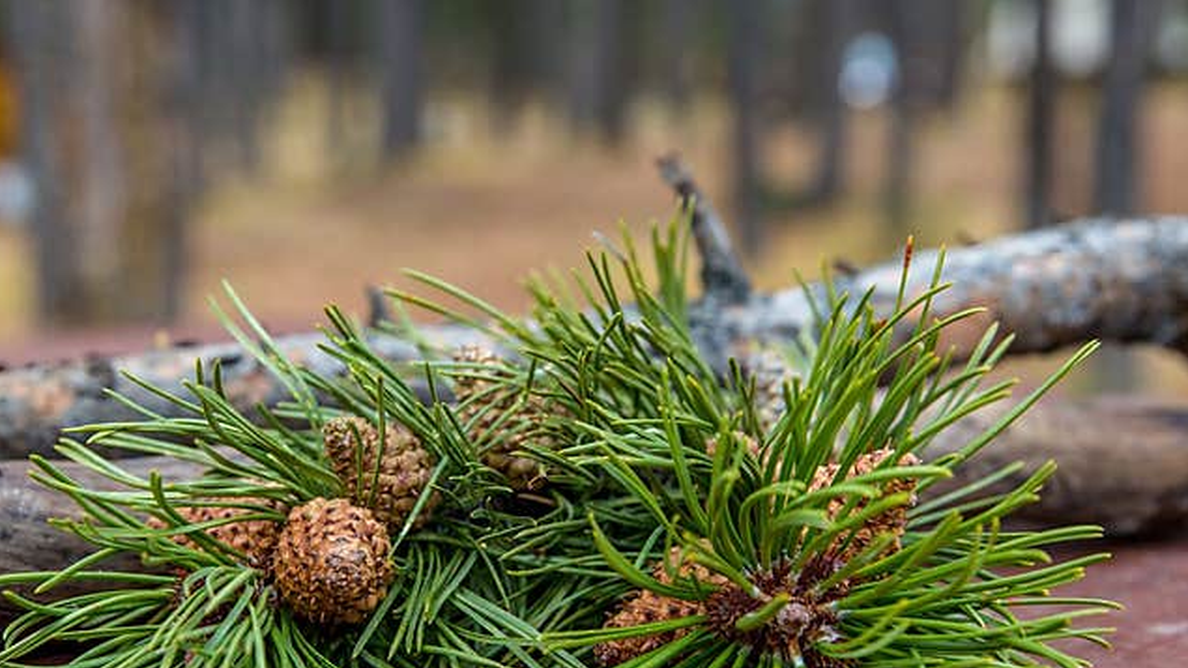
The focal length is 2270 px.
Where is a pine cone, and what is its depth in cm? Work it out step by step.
Location: (504, 420)
Endpoints: (466, 345), (537, 487)
Size in pixels = sqrt((537 - 466)^2 + (487 - 345)^2) = 159 px
True size ≈ 4.2 cm
Depth = focal length * true size / size in pixels = 2270 * 4.2 / 159 = 60.0 cm
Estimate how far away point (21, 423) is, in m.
0.745
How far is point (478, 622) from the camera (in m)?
0.582
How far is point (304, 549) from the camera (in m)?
0.559
